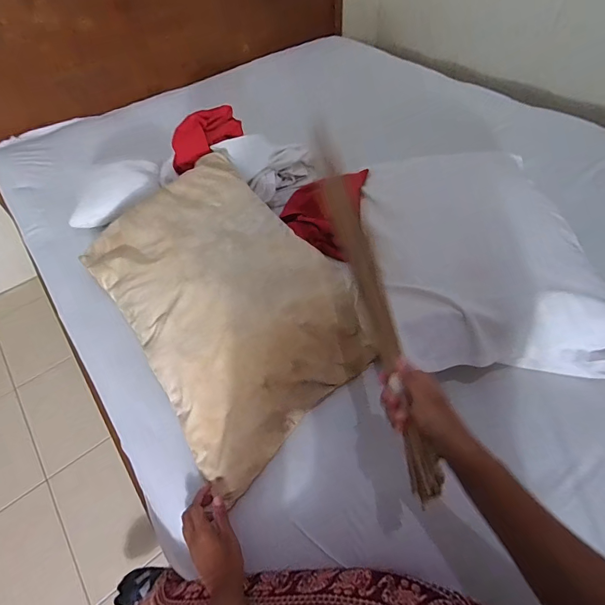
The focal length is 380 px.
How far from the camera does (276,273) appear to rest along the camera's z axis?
26.27 inches

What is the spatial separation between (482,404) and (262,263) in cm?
43.6

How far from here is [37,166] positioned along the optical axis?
1216 mm

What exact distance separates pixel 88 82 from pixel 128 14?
0.278 meters

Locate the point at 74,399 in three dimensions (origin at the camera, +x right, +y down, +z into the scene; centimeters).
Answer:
(-84.8, 36.2, 140.0)

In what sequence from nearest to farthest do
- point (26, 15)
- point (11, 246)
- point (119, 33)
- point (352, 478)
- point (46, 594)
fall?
point (352, 478), point (46, 594), point (26, 15), point (119, 33), point (11, 246)

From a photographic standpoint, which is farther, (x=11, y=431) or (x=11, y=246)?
(x=11, y=246)

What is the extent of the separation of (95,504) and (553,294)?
1367 millimetres

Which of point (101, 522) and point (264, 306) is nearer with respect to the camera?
point (264, 306)

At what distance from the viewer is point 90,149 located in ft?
4.136

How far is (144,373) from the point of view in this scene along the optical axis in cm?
70.3

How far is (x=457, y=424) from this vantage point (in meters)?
0.395

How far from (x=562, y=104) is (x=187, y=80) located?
1.673 meters

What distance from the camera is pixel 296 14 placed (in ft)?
5.540

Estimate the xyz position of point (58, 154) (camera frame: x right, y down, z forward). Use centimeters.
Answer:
(-80.0, -48.5, 123.4)

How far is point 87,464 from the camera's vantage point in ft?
4.195

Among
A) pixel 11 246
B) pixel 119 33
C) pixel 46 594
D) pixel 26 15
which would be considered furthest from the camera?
pixel 11 246

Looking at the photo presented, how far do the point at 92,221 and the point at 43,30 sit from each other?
0.796m

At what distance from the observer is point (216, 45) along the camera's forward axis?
157.1 cm

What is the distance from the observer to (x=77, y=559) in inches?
41.99

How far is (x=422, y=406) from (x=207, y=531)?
343 millimetres

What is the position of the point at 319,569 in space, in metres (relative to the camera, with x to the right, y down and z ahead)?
(0.024, 0.377, 0.531)

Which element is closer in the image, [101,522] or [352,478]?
[352,478]
